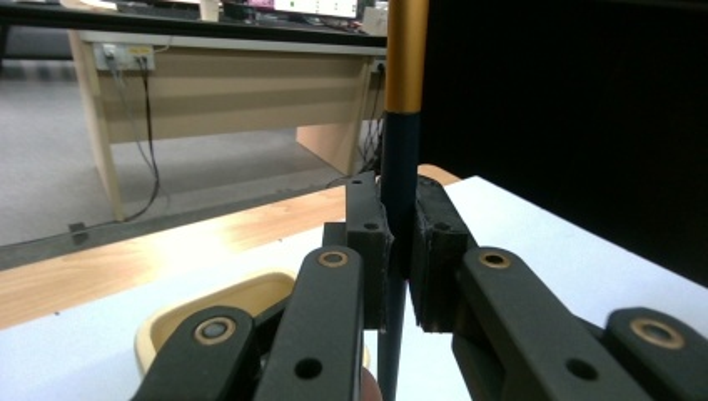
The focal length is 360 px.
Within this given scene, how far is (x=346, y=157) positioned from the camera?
2.088m

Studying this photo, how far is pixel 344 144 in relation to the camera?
2075 mm

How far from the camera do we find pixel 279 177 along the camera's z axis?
201.0cm

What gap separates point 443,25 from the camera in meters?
1.284

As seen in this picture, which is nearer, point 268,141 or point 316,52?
point 316,52

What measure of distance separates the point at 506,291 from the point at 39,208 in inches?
78.76

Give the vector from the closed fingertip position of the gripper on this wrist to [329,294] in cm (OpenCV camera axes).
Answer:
(-1.4, 1.5, -4.8)

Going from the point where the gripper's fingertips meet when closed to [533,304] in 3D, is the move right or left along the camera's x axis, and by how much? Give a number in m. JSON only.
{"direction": "right", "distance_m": 0.021}

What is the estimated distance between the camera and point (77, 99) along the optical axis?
2.637 metres

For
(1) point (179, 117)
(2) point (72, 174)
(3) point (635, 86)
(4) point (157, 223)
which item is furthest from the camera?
(2) point (72, 174)

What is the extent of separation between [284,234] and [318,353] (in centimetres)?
40.3

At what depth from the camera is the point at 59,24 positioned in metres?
0.810

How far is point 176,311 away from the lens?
0.557ft

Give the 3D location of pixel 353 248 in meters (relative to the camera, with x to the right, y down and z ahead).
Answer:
(0.000, 0.011, 0.082)

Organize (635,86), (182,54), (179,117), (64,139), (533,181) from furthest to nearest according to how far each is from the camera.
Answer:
1. (64,139)
2. (179,117)
3. (182,54)
4. (533,181)
5. (635,86)

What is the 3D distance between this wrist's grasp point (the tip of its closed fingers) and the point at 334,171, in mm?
2078

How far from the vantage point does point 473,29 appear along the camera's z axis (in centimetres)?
119.7

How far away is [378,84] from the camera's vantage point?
1903 millimetres

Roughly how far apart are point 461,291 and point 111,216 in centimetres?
181.2

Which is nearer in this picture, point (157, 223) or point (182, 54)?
point (182, 54)

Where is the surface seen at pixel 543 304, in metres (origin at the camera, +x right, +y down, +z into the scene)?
(0.032, 0.018, 0.061)

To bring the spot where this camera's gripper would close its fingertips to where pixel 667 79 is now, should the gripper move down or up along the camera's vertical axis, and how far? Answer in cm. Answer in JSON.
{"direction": "up", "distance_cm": 28.4}

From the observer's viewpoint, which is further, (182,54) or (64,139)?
(64,139)

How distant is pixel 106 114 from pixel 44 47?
2.239 m

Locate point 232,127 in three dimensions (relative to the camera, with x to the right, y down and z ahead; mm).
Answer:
(-535, -322, 1601)

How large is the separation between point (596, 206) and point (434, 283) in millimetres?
1140

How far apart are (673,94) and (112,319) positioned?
3.711 feet
